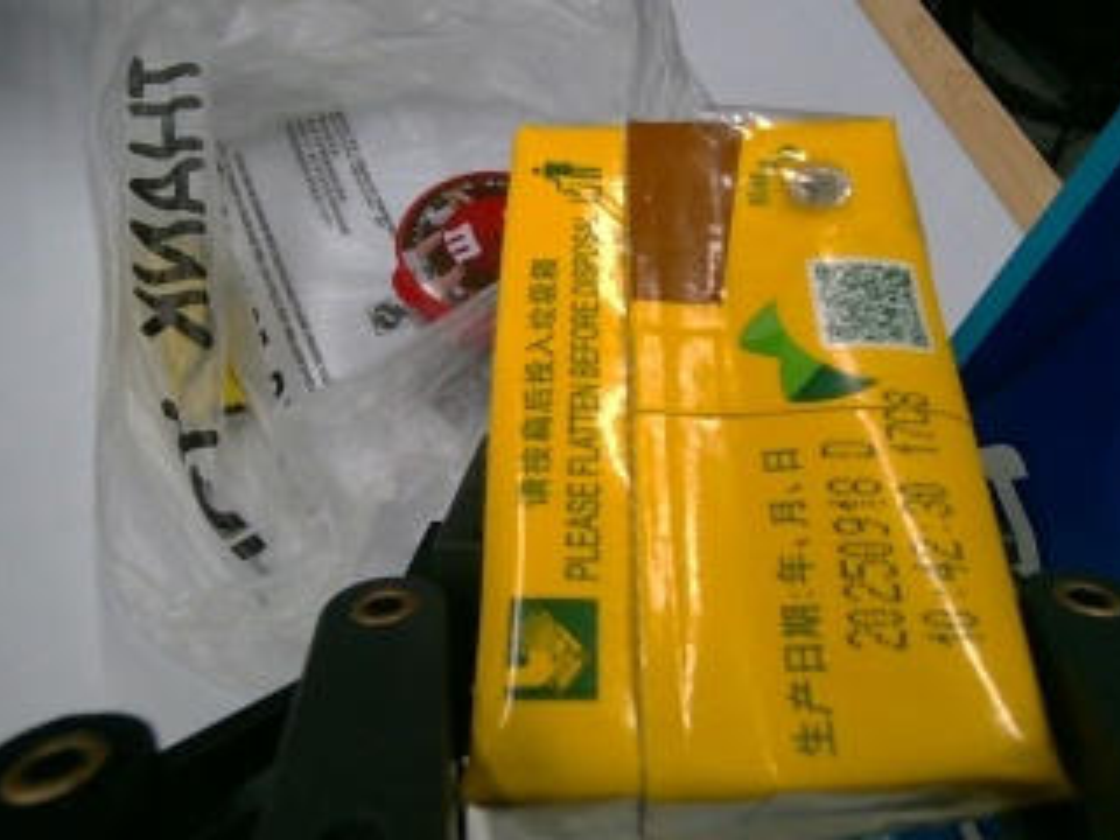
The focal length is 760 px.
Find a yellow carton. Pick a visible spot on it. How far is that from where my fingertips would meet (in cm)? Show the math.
Where the fingertips would meet: pixel (682, 478), depth: about 11.2 cm
Yellow carton: pixel (754, 659), depth: about 6.7 cm
Forward = object depth - fingertip depth = 6.7 - 11.2 = -4.5 cm
Right of the fingertips: about 0.3 cm
Down from the fingertips: about 1.3 cm
Total distance = sqrt(forward^2 + right^2 + down^2) = sqrt((-4.5)^2 + 0.3^2 + 1.3^2) = 4.7 cm
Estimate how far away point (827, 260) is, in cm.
8.4
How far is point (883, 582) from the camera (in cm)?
6.9
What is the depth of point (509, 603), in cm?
6.9
